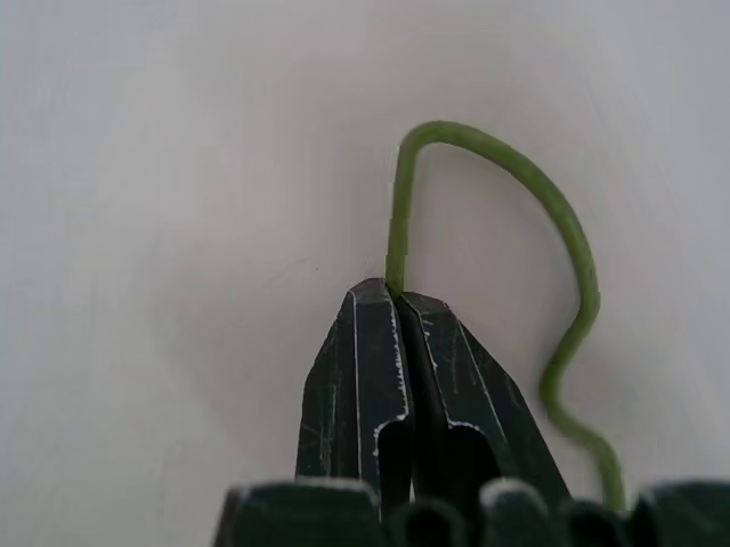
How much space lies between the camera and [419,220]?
3.87 inches

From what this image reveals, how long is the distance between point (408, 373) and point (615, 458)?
0.216ft

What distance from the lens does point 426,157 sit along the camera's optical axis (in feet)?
0.316

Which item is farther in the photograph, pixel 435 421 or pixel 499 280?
pixel 499 280

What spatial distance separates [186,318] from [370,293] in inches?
1.93

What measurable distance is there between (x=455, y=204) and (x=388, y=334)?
0.040m

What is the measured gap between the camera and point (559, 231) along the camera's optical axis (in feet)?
0.321

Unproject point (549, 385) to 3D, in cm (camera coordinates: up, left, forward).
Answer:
(-2.6, -4.3, 10.0)

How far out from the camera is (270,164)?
3.98 inches

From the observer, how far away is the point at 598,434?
10.2 centimetres

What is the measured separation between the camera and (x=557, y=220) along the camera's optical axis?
9.6 centimetres

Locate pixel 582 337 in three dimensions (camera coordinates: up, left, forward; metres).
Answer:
(-0.015, -0.049, 0.098)

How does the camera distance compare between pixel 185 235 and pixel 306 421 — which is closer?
pixel 306 421

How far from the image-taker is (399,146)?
3.81 inches

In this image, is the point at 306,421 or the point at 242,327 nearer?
the point at 306,421

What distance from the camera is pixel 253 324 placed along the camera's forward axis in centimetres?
10.5

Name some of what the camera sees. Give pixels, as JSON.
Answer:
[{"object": "wire hanger", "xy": [537, 194]}]

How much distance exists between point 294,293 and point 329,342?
0.033 metres
